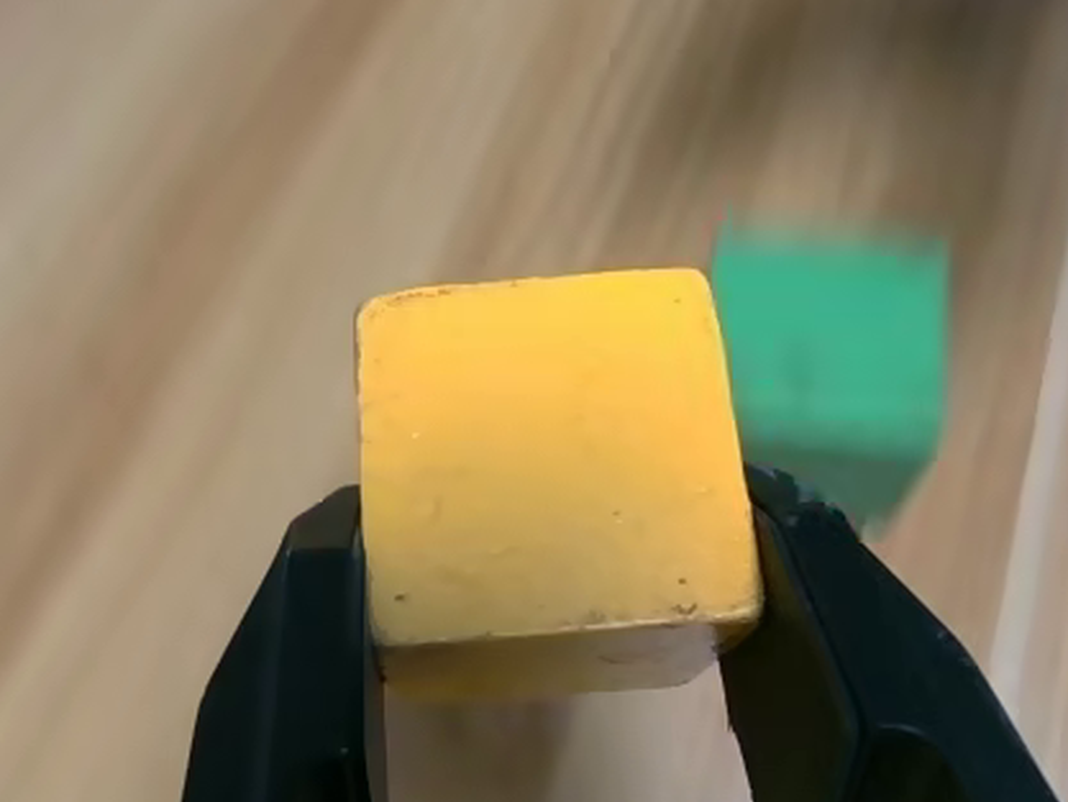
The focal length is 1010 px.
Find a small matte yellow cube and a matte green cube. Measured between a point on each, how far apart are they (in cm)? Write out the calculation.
Small matte yellow cube: pixel (554, 513), depth ~ 10.6 cm
Matte green cube: pixel (833, 319), depth ~ 18.6 cm
Gap in the image plane ~ 7.1 cm
Depth gap = 18.6 - 10.6 = 8.0 cm
Total distance = sqrt(gap in the image plane**2 + depth gap**2) = sqrt(7.1**2 + 8.0**2) = 10.7 cm
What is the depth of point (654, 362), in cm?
11.2
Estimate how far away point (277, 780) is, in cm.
8.0
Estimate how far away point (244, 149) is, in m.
0.311
